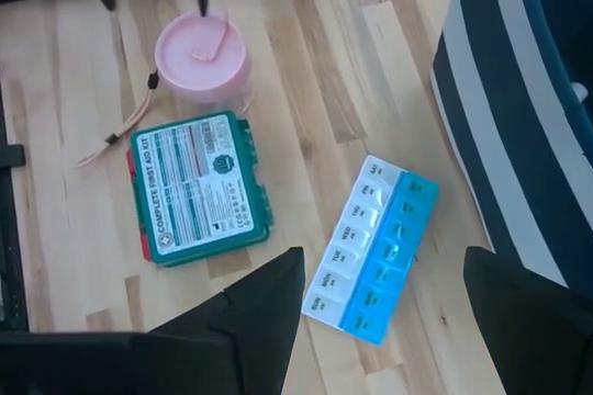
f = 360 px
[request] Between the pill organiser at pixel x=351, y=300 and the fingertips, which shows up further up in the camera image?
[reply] The fingertips.
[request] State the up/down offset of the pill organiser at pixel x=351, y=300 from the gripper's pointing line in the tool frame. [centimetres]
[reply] Down: 17.1 cm.
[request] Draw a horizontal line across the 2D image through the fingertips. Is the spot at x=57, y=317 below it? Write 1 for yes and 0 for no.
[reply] 1.
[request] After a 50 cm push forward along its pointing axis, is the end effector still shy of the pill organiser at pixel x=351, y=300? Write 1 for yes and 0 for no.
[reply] 0
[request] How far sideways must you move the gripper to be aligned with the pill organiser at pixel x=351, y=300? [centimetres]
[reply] Left: 0.9 cm.
